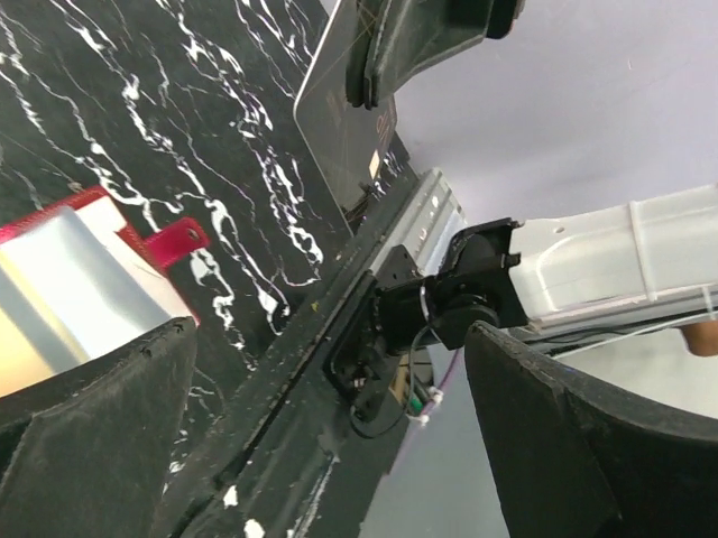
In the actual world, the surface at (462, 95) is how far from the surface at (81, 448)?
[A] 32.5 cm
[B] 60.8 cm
[B]
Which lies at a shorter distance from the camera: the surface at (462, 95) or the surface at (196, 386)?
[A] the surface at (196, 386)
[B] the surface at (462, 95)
[A]
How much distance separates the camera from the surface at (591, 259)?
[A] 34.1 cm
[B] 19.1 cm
[A]
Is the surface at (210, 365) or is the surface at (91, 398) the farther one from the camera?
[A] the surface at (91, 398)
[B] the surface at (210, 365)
[B]
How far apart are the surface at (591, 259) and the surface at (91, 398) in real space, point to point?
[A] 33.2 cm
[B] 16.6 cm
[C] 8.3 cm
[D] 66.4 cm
[A]
